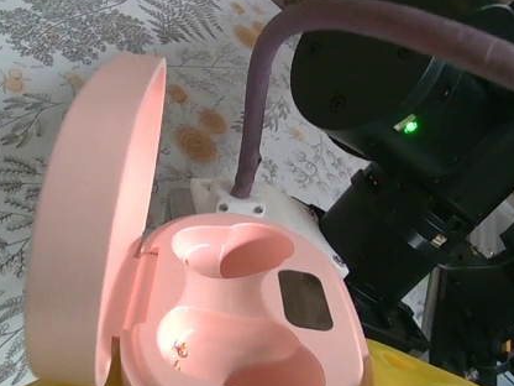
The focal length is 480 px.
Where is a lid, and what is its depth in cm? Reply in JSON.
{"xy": [87, 231], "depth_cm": 5.6}
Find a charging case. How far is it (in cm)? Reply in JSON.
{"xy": [255, 368], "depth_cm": 7.6}
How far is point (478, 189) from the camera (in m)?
0.205
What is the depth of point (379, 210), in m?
0.218
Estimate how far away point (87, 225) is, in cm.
5.6
